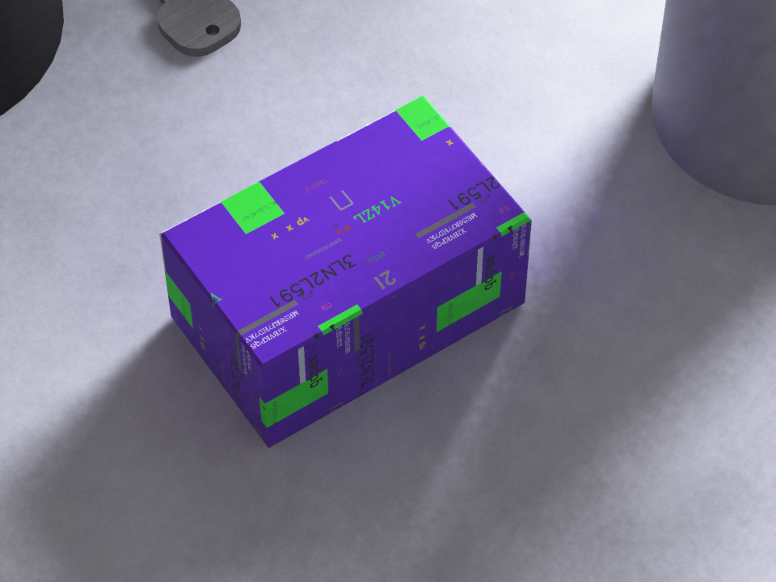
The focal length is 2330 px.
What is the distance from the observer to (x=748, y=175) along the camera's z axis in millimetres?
632

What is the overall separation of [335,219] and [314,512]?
7.4 centimetres

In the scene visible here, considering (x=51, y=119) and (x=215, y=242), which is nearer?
(x=215, y=242)

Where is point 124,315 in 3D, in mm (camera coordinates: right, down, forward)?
(-70, 7, 621)

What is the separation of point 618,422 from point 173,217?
13.5 cm

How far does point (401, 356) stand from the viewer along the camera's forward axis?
0.603m

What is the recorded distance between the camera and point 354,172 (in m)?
0.598

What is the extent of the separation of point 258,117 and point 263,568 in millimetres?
143

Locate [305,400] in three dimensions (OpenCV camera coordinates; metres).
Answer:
(-0.021, 0.028, 0.590)

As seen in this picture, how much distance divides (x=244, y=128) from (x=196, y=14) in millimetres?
42

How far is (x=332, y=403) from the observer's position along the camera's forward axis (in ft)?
1.967

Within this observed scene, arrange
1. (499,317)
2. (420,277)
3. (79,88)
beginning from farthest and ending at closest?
(79,88)
(499,317)
(420,277)

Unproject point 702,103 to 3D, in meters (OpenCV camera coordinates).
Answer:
(0.084, -0.050, 0.621)

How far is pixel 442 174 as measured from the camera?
59.8cm

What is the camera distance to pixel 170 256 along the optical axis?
589 mm

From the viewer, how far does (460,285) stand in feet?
1.948

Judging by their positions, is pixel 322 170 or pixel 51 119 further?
pixel 51 119

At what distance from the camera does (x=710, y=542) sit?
0.582 m

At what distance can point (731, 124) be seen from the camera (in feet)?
2.030

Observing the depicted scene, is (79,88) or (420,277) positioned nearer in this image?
(420,277)

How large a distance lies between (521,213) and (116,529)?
0.129 metres

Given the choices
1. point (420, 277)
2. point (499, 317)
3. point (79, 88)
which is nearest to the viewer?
point (420, 277)

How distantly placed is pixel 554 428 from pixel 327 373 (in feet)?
0.203
